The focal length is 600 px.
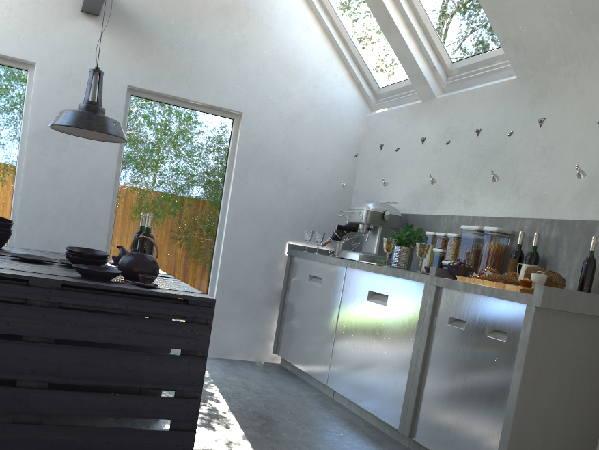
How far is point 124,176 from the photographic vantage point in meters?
4.83

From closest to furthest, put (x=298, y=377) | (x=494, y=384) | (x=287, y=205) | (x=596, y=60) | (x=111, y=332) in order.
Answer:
(x=111, y=332)
(x=494, y=384)
(x=596, y=60)
(x=298, y=377)
(x=287, y=205)

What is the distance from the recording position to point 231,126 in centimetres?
521

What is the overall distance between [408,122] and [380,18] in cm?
83

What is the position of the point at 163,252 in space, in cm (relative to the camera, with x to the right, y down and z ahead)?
(-115, 22, 498)

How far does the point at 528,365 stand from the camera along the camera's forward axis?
2.83m

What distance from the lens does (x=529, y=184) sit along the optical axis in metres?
3.77

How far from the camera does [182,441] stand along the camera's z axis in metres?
2.65

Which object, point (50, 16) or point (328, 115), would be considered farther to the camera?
point (328, 115)

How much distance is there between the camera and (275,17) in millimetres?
5264

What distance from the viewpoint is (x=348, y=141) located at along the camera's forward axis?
560 centimetres

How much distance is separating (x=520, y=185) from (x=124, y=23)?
3.13m

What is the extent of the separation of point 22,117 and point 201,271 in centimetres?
186

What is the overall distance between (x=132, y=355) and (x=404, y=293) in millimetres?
1854

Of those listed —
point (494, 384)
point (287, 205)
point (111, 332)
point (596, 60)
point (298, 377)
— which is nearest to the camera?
point (111, 332)

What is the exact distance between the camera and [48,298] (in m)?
2.38

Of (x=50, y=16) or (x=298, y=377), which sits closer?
(x=50, y=16)

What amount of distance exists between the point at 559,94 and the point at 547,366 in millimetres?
1666

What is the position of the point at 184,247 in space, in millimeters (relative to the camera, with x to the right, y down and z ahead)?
(-988, 187, 5061)

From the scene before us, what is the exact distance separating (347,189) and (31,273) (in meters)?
3.55

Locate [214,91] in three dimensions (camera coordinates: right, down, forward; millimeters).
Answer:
(-701, -1102, 5057)

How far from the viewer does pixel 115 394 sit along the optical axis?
2512mm

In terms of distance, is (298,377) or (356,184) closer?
(298,377)
